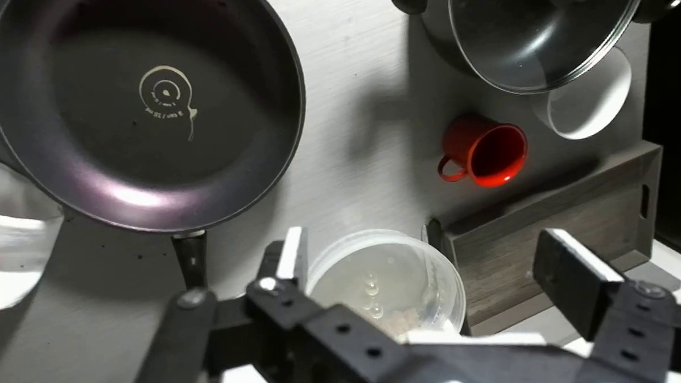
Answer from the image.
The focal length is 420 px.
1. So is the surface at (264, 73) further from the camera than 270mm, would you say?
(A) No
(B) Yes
B
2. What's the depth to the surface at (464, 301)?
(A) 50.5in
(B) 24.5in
B
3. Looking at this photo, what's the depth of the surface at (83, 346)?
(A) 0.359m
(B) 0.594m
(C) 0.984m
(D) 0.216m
B
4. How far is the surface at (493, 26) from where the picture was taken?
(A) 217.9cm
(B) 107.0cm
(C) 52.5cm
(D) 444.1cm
C
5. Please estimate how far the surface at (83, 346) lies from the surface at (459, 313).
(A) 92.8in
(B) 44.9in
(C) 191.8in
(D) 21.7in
D
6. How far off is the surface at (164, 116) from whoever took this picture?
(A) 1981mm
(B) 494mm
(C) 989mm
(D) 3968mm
B
